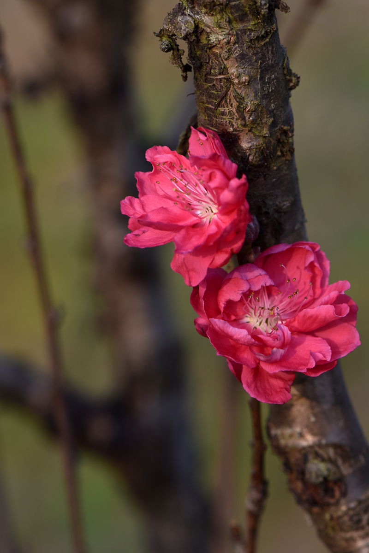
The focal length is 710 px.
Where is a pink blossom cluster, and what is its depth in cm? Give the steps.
Position in the image: (246, 296)
Opposite edges: (149, 150), (319, 373)
Size in pixels = sqrt((319 - 149)**2 + (373 - 150)**2) = 280 px
Physical size ~ 7.1 cm
Distance from the camera = focal length * physical size / size in pixels = 710 * 7.1 / 280 = 18.0 cm
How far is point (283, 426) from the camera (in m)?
0.205
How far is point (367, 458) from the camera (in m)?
0.210
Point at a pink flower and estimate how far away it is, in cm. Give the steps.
Position in the image: (277, 318)
Opposite edges: (196, 324), (357, 309)
Size in pixels = sqrt((357 - 196)**2 + (324 - 309)**2) = 162 px
Physical size ~ 4.1 cm
Distance from the camera = focal length * physical size / size in pixels = 710 * 4.1 / 162 = 18.0 cm
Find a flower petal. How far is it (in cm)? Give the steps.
Position in the image: (264, 382)
Opposite edges: (228, 365), (290, 393)
Size in pixels = sqrt((290 - 228)**2 + (393 - 365)**2) = 68 px
Physical size ~ 1.7 cm
Distance from the camera = focal length * physical size / size in pixels = 710 * 1.7 / 68 = 17.8 cm
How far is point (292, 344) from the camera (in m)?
0.180
